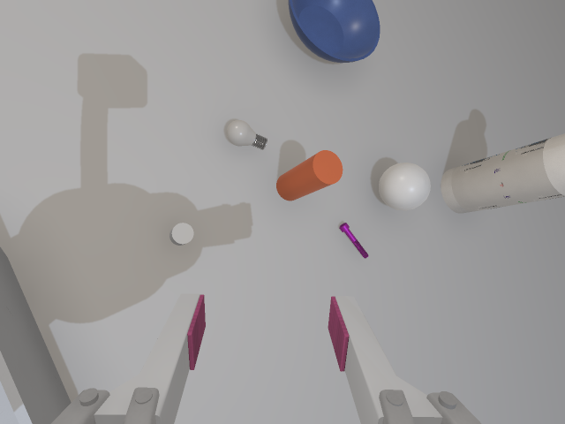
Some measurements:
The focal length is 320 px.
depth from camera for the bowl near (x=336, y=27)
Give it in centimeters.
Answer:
about 37.2 centimeters
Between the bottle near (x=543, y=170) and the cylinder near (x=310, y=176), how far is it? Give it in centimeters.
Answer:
about 23.2 centimeters
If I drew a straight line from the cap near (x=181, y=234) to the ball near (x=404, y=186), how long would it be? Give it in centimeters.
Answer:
about 21.9 centimeters
